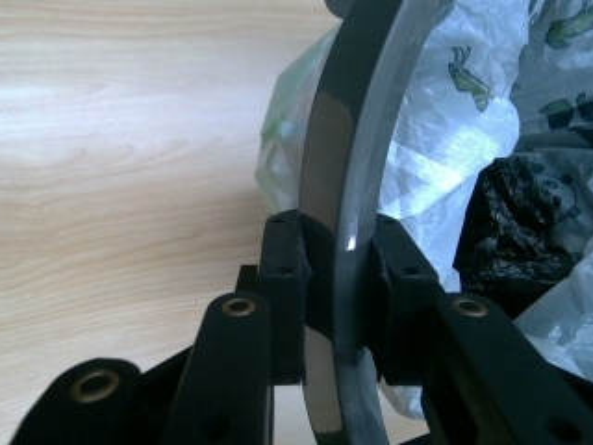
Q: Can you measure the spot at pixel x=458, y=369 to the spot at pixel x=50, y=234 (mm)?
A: 387 millimeters
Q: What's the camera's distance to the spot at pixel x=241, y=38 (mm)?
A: 430 millimeters
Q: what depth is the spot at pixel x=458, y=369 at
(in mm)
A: 63 millimeters
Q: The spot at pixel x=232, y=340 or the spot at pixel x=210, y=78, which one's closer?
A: the spot at pixel x=232, y=340
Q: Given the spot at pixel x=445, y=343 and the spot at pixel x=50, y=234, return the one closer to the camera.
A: the spot at pixel x=445, y=343
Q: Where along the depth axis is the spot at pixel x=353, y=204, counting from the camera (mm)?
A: 85 millimeters
